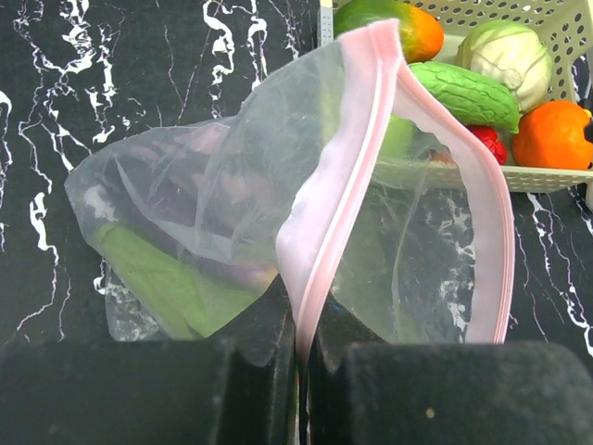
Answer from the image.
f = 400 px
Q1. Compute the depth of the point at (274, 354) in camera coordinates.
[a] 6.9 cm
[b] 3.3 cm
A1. a

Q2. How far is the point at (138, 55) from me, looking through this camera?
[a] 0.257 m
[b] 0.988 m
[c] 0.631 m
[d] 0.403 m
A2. d

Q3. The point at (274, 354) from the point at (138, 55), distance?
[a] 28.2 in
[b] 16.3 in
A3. b

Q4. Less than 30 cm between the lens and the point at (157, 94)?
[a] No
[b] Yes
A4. a

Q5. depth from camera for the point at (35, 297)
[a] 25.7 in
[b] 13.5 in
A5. b

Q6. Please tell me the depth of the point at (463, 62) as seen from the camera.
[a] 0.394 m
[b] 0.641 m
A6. a

